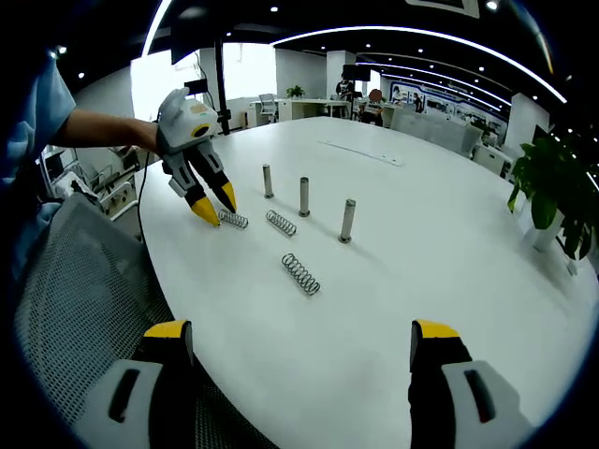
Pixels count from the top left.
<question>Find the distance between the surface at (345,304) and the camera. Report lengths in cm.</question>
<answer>The depth is 18.1 cm.</answer>
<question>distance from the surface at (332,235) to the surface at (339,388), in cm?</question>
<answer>roughly 18.5 cm</answer>
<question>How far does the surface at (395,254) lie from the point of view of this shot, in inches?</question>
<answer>Somewhere near 9.1 in.</answer>
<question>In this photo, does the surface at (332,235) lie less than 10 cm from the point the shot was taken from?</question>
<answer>No.</answer>
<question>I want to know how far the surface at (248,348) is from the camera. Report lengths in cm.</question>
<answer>14.6 cm from the camera.</answer>
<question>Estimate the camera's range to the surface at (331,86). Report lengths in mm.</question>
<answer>It's roughly 4251 mm from the lens.</answer>
